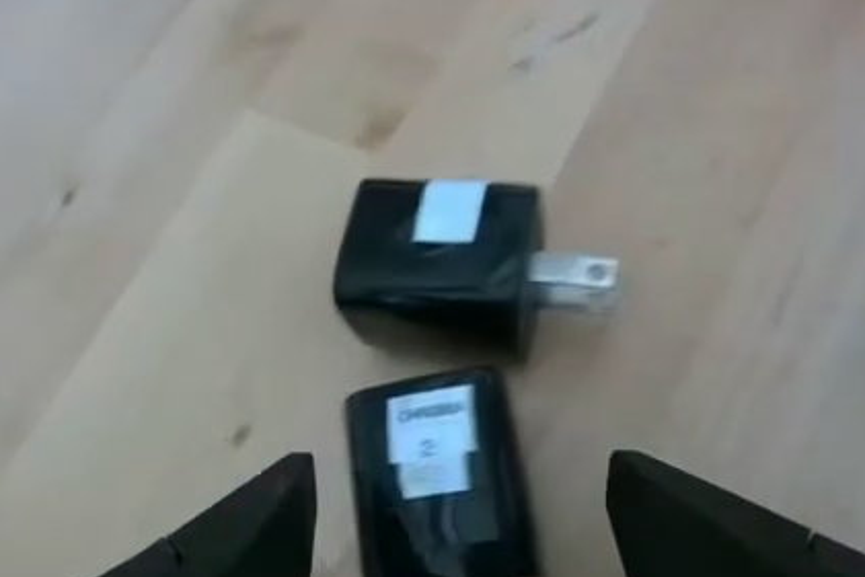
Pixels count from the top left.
Q1. gap between jaw tips and the black charger plug at 444,522? Answer in millimeters.
A1. 10 millimetres

